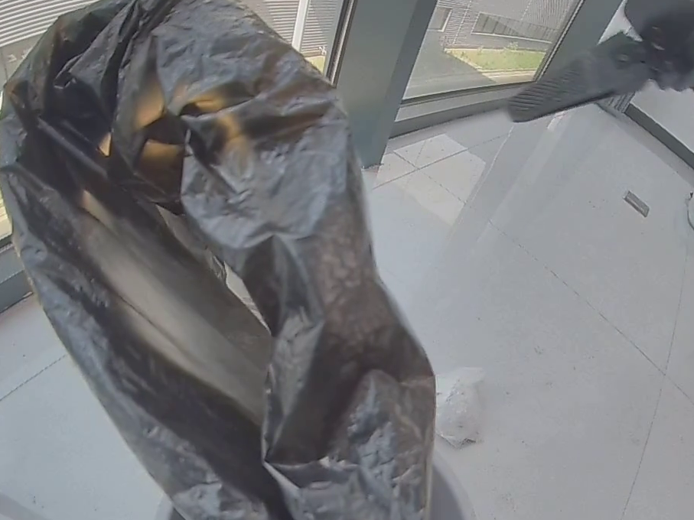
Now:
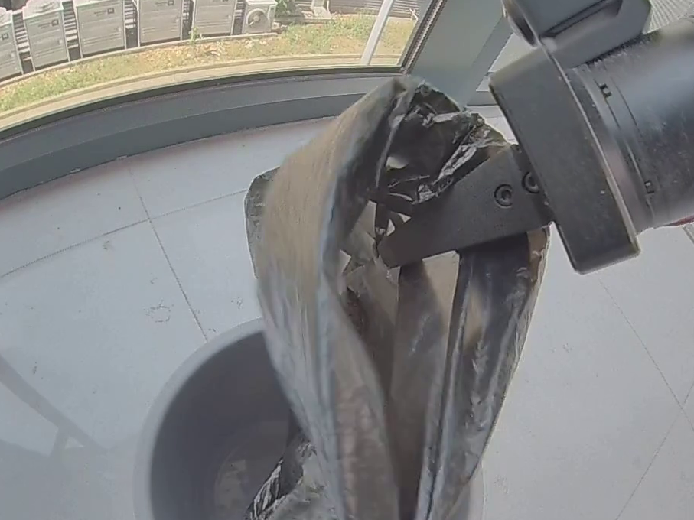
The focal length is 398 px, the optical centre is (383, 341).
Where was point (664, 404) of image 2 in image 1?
[646, 374]
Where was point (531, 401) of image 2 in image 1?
[515, 410]
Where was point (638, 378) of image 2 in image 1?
[615, 358]
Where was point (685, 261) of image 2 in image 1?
[633, 229]
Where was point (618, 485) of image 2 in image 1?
[621, 467]
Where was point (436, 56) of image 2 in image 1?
[352, 91]
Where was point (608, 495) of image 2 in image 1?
[613, 479]
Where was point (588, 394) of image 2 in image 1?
[569, 388]
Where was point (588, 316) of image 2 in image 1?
[552, 312]
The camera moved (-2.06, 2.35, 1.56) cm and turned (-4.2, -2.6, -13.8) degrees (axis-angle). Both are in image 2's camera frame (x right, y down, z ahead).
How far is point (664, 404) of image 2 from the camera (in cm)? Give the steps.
In image 1: (646, 374)
Lens distortion: too large to triangulate
Depth ≈ 77.5 cm
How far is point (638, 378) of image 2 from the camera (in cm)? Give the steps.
In image 1: (615, 358)
Lens distortion: too large to triangulate
Depth ≈ 77.1 cm
